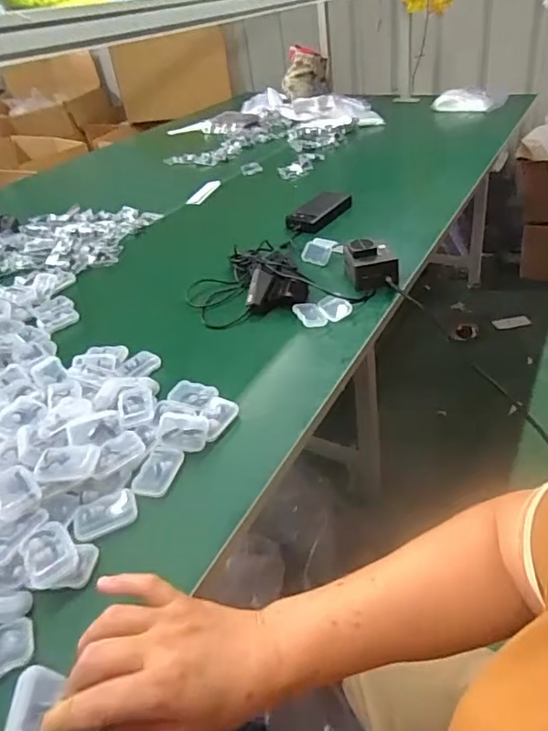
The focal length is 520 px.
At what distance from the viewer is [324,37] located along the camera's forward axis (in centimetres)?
159.5

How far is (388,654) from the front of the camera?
42.0cm

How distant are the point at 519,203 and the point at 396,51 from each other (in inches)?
30.70

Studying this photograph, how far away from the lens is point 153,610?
0.42 m

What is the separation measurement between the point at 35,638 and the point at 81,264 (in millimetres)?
658

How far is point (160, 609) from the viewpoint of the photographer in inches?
16.59

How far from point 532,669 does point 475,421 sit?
4.366ft

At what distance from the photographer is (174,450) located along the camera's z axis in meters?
0.58

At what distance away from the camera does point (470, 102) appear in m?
1.46

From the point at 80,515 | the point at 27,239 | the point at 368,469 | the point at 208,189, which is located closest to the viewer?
the point at 80,515

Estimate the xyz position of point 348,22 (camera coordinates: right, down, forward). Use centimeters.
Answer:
(24.2, -111.0, 155.4)

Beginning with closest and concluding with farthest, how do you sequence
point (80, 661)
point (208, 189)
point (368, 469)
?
point (80, 661) < point (208, 189) < point (368, 469)

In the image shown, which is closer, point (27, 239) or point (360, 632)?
point (360, 632)

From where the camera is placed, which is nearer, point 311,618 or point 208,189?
point 311,618

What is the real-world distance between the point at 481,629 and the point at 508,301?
1.70 metres

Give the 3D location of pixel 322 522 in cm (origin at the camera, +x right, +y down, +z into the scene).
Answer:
(12.5, 36.5, 129.5)

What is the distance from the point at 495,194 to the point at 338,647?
2.01 meters

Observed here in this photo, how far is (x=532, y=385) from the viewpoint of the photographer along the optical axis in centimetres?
154.2

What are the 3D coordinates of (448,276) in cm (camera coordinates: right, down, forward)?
(69.5, -35.9, 197.3)

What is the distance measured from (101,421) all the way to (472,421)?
1193 millimetres

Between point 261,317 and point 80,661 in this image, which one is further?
point 261,317

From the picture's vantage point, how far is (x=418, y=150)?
1.61m

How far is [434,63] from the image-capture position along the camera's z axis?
67.17 inches
